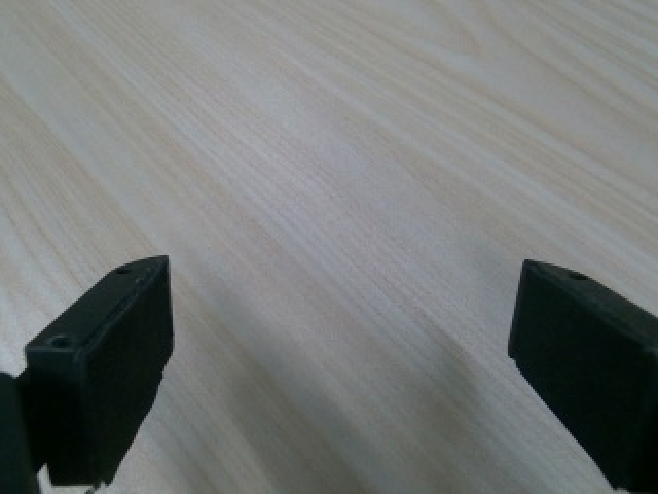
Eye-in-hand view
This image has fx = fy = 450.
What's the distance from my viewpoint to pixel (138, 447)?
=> 4.4 in.
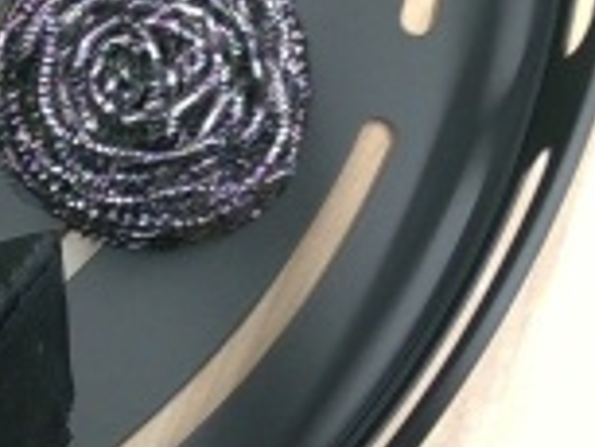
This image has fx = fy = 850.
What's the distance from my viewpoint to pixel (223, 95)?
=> 5.5 in.
